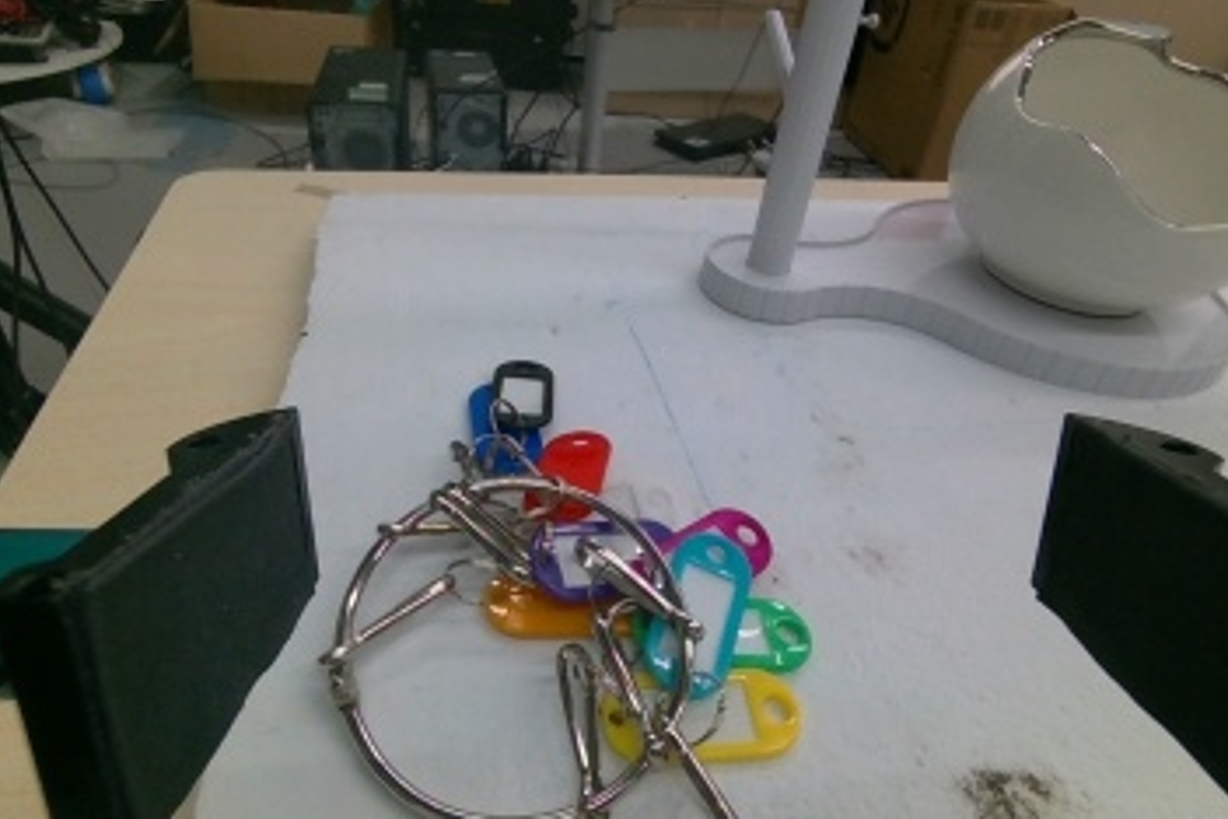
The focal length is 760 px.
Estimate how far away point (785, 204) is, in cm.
32.2
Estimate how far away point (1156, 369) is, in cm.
31.3
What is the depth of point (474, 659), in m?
0.19
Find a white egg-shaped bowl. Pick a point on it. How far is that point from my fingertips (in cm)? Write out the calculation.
Where the fingertips would meet: at (663, 449), depth: about 11.4 cm
White egg-shaped bowl: at (1086, 222), depth: about 29.8 cm
Ahead = object depth - fingertip depth = 29.8 - 11.4 = 18.4 cm
Right of the fingertips: about 18.3 cm
Down from the fingertips: about -7.7 cm
Total distance = sqrt(ahead^2 + right^2 + down^2) = sqrt(18.4^2 + 18.3^2 + (-7.7)^2) = 27.1 cm
